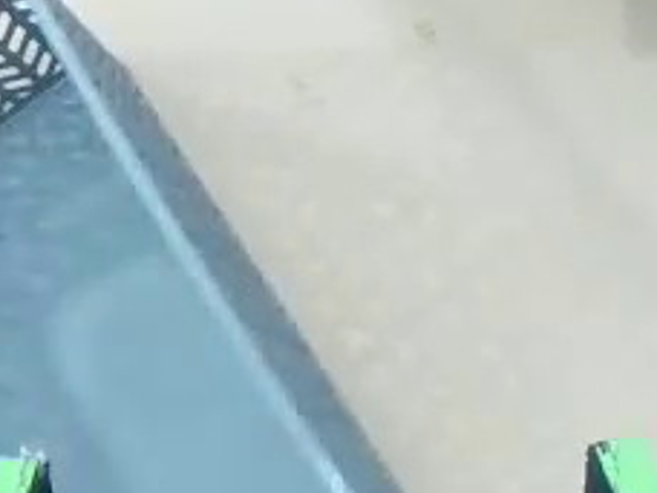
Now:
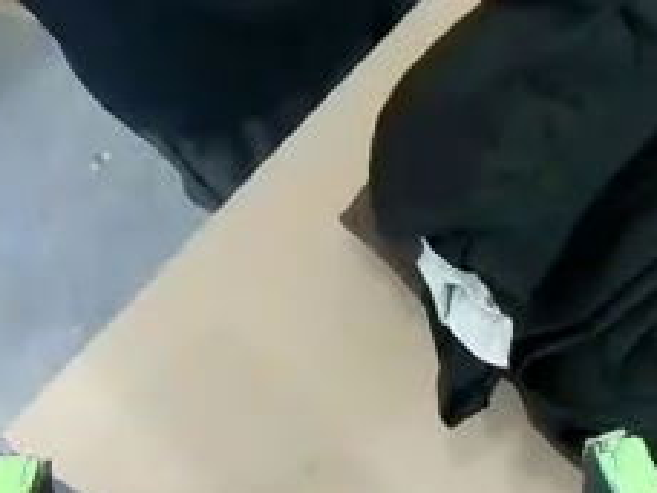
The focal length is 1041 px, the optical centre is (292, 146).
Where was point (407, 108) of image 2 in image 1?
out of view
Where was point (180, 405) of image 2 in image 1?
out of view
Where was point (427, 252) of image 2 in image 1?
out of view
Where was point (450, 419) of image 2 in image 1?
out of view
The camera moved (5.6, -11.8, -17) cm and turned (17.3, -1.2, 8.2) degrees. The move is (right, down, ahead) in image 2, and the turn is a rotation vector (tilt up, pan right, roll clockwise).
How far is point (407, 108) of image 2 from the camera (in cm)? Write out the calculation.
Same point in image 1: out of view, so can't triangulate
Depth by eye ≈ 55.1 cm
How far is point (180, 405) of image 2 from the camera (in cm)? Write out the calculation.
Same point in image 1: out of view, so can't triangulate
Depth by eye ≈ 66.2 cm
